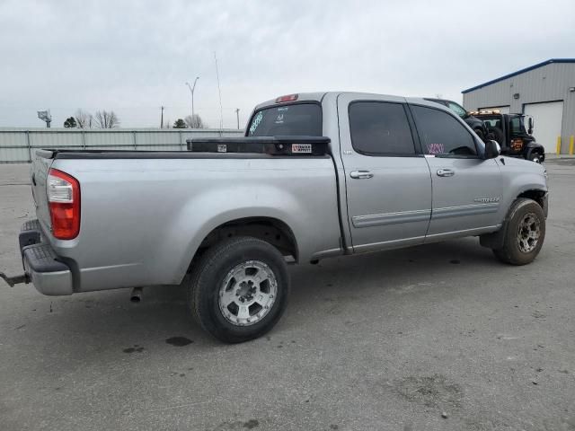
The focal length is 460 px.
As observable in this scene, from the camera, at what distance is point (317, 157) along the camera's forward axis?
3.69 m

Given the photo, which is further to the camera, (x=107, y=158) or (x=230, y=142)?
(x=230, y=142)

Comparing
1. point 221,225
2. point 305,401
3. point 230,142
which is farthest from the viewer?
point 230,142

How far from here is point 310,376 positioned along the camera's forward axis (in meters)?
2.91

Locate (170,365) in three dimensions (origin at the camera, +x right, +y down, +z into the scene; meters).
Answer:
(-0.78, 1.00, 3.09)

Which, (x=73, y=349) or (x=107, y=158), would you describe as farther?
(x=73, y=349)

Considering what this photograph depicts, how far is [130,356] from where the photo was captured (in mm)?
3232

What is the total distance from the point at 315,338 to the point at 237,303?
2.13ft

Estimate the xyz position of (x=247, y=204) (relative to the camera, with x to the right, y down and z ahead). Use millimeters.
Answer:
(-280, -79, 3250)

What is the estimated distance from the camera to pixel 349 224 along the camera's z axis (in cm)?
382

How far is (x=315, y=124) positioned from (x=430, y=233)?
1.55 m

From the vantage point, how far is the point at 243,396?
2705mm

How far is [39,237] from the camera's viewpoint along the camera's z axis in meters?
3.45

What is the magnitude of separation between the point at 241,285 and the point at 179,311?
1.02 metres

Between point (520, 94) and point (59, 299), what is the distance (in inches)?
1431

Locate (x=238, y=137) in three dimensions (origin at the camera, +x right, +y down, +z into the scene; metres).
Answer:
(-0.43, -0.68, 4.03)

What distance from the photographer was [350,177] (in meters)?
3.78

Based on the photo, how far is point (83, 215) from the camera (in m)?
2.73

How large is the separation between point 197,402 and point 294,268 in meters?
2.89

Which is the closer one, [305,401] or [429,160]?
[305,401]

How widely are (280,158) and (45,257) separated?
5.67 feet

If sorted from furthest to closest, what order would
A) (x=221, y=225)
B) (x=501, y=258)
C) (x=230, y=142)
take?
(x=501, y=258) > (x=230, y=142) > (x=221, y=225)

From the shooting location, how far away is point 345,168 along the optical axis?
377cm
